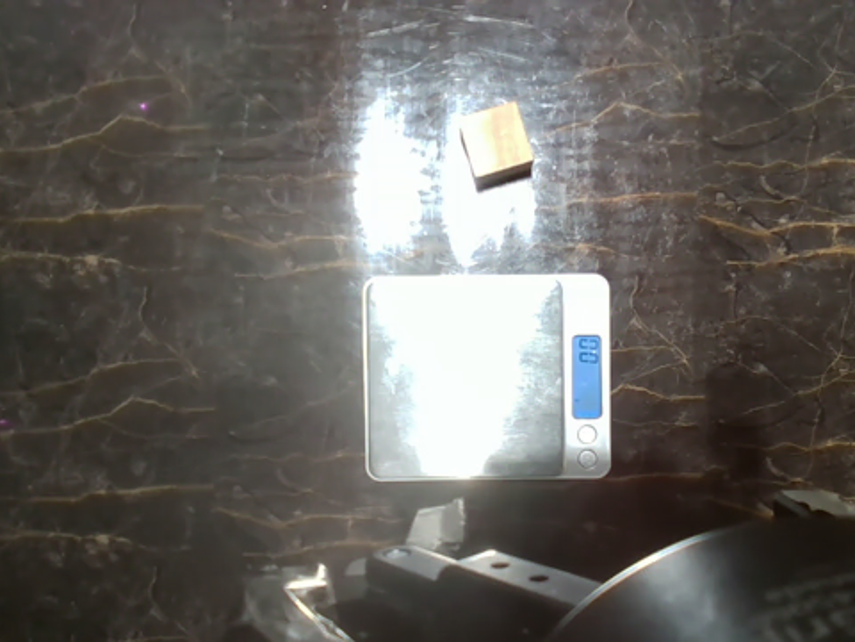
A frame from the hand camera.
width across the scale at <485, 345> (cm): 12.6
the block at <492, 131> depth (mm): 394
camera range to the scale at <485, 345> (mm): 418
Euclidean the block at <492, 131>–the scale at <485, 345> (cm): 10.8
